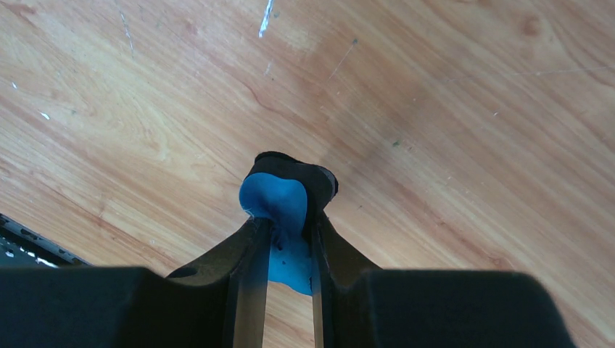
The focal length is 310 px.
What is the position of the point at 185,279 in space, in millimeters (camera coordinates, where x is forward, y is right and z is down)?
(69, -26, 24)

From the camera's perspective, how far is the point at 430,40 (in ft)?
0.545

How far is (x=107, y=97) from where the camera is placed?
0.216m

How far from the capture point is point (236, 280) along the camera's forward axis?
0.068 m

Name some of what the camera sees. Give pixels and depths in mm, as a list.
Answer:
- eraser [279,204]: 121 mm

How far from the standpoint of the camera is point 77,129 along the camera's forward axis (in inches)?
9.14

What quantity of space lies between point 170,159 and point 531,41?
236 mm

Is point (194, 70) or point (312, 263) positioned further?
point (194, 70)

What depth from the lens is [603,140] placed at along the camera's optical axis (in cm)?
17.6

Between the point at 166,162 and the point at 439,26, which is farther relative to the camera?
the point at 166,162

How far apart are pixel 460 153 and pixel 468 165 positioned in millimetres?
11

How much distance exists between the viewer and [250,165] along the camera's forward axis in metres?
0.224

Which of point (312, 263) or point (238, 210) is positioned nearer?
point (312, 263)

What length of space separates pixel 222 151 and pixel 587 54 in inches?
8.58

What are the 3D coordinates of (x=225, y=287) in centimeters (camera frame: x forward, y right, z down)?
(6.1, -1.5, 2.3)

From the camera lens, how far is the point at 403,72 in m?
0.176

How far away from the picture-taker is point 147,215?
10.39 inches

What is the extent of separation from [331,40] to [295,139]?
6.5 cm
